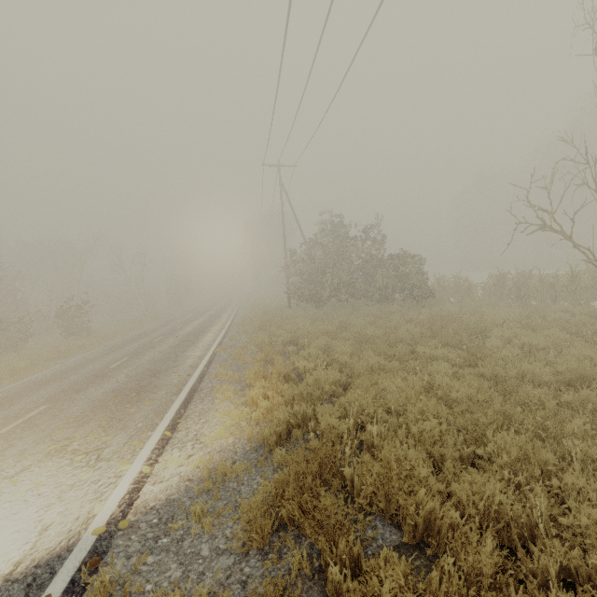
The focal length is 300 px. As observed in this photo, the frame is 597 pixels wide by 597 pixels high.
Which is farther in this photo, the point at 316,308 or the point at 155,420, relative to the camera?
the point at 316,308

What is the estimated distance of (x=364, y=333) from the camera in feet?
37.6

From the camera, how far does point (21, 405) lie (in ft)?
27.0

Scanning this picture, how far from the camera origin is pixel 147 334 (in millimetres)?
19953

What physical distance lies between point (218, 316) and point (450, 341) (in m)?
20.4

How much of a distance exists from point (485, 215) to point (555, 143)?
46.7 ft

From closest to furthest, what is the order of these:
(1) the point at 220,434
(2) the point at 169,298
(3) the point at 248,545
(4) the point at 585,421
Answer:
1. (3) the point at 248,545
2. (4) the point at 585,421
3. (1) the point at 220,434
4. (2) the point at 169,298

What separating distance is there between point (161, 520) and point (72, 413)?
16.3 feet

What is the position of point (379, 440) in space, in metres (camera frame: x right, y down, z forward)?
(1.14, 2.01, 4.22)

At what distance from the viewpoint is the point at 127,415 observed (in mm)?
6645

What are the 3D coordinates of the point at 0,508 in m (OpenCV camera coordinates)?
(-3.98, 2.81, 3.99)

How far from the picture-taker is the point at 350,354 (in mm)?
9422

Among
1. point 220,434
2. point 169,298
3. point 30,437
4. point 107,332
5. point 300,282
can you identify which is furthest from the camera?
point 169,298

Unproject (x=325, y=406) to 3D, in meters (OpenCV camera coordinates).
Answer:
(0.50, 2.02, 5.59)

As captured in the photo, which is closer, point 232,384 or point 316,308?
point 232,384

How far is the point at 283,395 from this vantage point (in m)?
6.80

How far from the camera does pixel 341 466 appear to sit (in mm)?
3984

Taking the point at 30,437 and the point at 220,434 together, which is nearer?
the point at 220,434

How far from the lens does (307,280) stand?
71.1 feet

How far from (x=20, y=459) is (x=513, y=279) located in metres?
19.0

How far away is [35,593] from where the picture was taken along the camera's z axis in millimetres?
2799
